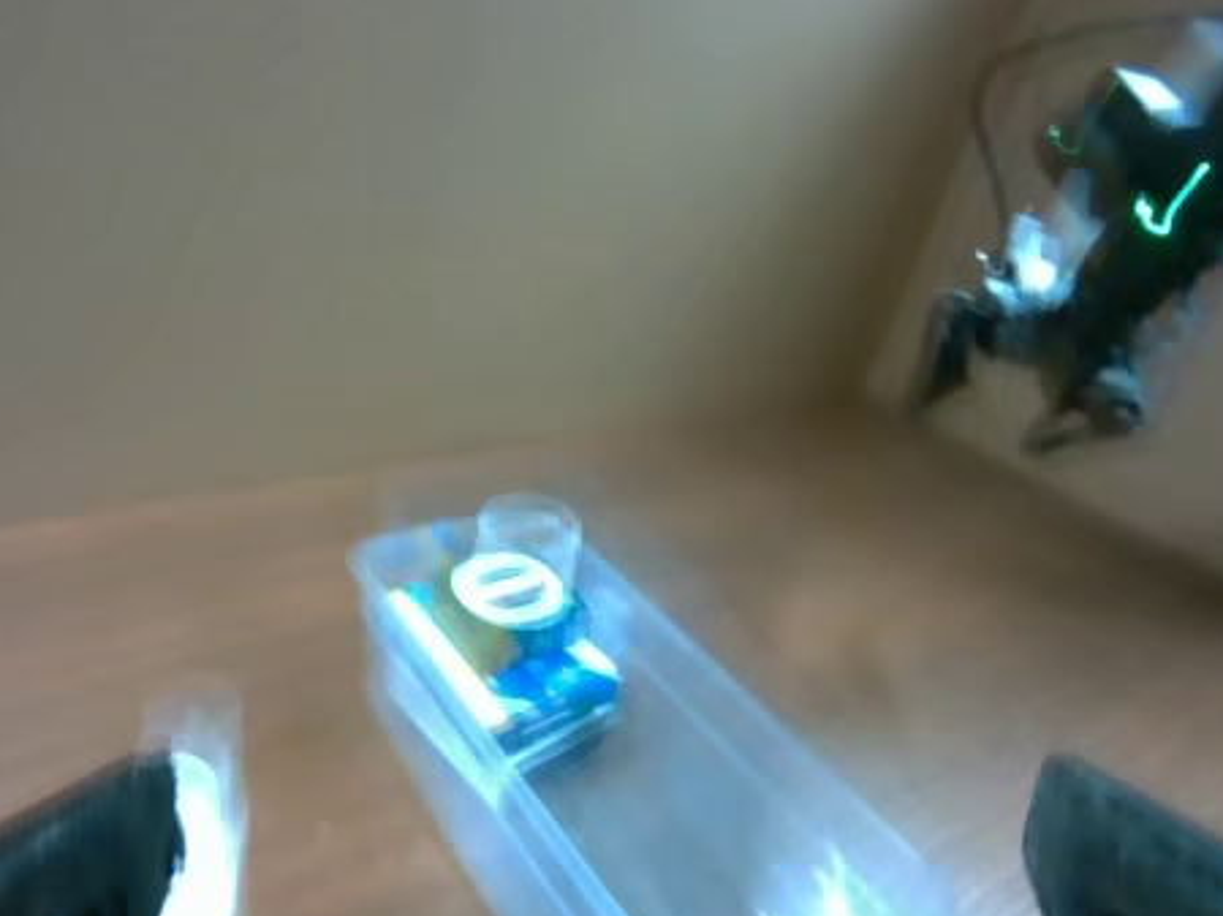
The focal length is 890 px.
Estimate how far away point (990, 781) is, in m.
0.525
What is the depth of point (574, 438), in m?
0.825
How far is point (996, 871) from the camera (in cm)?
46.6
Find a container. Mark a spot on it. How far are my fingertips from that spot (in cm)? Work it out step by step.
Where the fingertips would meet: pixel (597, 798), depth: about 9.5 cm
Container: pixel (669, 852), depth: about 44.1 cm
Ahead = object depth - fingertip depth = 44.1 - 9.5 = 34.6 cm
Right of the fingertips: about 3.3 cm
Down from the fingertips: about 15.0 cm
Distance = sqrt(ahead^2 + right^2 + down^2) = sqrt(34.6^2 + 3.3^2 + 15.0^2) = 37.9 cm
